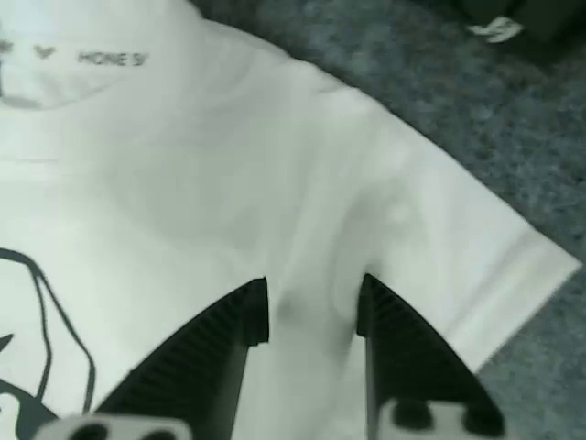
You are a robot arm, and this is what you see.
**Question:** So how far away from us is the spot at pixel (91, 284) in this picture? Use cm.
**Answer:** ~17.1 cm

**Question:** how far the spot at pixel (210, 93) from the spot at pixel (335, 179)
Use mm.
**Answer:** ~57 mm

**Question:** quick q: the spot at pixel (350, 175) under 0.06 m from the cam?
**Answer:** Nope

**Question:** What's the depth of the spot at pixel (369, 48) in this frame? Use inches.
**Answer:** ~5.7 in

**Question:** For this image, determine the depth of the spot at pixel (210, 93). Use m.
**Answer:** ~0.155 m

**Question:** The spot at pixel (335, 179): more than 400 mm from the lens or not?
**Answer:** Nope

